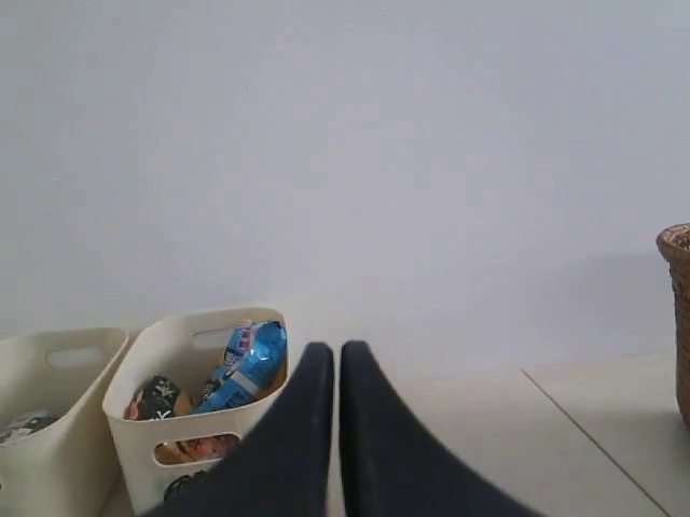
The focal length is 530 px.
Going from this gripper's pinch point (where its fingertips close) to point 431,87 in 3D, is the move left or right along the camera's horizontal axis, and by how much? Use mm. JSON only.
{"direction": "right", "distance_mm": 114}

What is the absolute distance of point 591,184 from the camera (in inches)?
29.47

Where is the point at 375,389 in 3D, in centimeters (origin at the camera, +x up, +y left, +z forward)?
(-2.7, -0.6, 9.3)

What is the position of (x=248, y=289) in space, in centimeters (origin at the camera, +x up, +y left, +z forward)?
(-7.4, 13.0, 72.8)

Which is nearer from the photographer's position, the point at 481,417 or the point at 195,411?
the point at 195,411

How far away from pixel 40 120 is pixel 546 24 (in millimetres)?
632

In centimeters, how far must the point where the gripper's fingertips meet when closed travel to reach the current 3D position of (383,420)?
3.8

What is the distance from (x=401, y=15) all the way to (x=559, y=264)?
41.3 centimetres

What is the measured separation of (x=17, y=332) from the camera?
705 millimetres

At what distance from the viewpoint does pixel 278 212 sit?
0.705 meters

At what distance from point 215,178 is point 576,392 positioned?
570mm

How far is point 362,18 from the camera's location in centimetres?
65.0

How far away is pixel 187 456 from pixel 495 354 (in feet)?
1.560

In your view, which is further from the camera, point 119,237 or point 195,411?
point 119,237

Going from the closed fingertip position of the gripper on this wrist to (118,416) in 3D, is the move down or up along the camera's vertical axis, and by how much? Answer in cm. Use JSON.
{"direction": "down", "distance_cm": 14.7}

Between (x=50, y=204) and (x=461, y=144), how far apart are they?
53.1 cm

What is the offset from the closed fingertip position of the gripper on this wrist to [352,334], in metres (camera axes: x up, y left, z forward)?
(-0.111, -0.013, 0.645)

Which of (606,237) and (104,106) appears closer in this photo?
(104,106)

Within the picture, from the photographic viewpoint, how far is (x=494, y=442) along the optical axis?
648 mm

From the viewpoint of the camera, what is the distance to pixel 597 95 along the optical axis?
71.4cm

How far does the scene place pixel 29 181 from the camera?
657mm

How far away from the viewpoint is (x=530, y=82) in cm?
69.7

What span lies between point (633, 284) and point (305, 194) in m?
0.509

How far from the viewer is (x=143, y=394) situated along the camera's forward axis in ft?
1.961

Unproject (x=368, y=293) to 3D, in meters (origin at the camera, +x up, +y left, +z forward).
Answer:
(-0.082, -0.035, 0.751)
